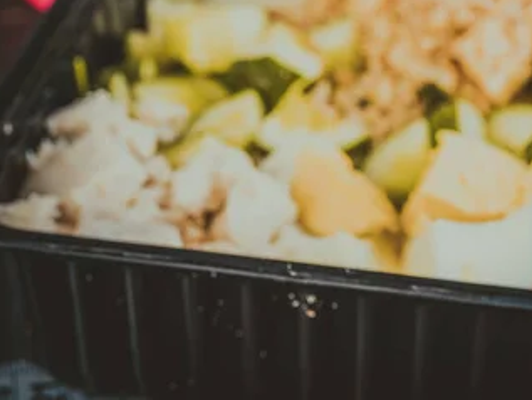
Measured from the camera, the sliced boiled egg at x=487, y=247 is 16.8 in away.
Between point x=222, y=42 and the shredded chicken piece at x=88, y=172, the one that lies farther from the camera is point x=222, y=42.
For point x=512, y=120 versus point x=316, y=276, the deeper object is point x=512, y=120.
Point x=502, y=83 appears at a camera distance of 18.9 in.
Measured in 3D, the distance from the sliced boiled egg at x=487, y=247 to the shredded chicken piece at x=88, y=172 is 4.3 in.
